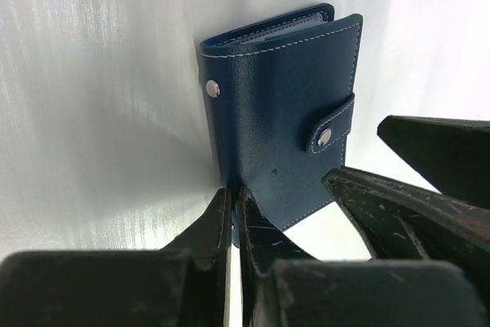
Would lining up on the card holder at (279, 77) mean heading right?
Yes.
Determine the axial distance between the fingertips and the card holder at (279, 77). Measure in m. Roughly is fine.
Roughly 0.02 m.
